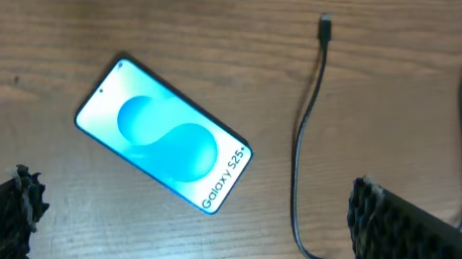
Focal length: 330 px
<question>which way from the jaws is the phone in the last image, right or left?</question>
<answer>left</answer>
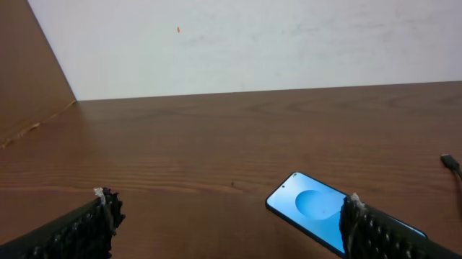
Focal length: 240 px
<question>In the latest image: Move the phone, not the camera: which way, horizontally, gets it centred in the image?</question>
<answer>left</answer>
